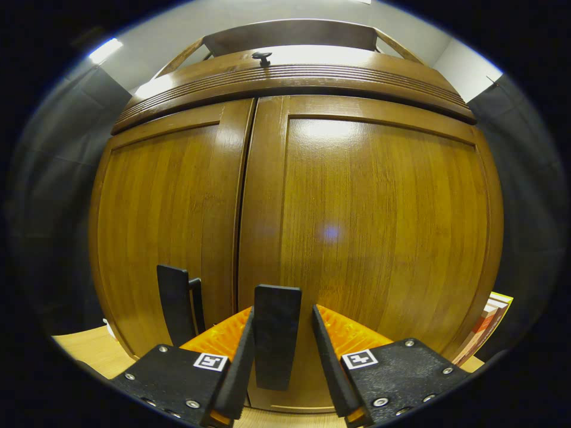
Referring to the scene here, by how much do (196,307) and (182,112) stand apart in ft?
0.86

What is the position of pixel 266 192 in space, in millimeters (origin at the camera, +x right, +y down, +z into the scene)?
(-16, -21, 161)

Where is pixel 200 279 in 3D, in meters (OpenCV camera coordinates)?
(-0.081, 0.071, 0.159)

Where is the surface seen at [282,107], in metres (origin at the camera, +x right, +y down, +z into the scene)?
(-0.003, -0.125, 0.169)

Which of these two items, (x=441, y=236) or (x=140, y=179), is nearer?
(x=441, y=236)

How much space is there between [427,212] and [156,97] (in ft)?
1.35

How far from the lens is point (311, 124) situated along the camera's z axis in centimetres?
16.4

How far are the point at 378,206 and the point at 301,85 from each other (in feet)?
0.56

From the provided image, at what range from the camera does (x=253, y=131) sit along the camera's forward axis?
0.17 metres

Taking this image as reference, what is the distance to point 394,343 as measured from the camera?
6.3 centimetres

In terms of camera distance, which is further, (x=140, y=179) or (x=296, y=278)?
(x=140, y=179)

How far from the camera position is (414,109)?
14.8 cm

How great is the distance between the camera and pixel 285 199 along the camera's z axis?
159 millimetres

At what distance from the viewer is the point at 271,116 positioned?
6.67 inches

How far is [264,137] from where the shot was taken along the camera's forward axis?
0.550ft

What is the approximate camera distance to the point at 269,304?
0.11 meters

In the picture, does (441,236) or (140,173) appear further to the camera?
(140,173)

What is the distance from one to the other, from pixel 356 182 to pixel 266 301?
127 mm

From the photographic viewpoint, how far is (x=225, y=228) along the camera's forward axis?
16.1 centimetres

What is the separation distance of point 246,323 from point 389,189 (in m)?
0.17
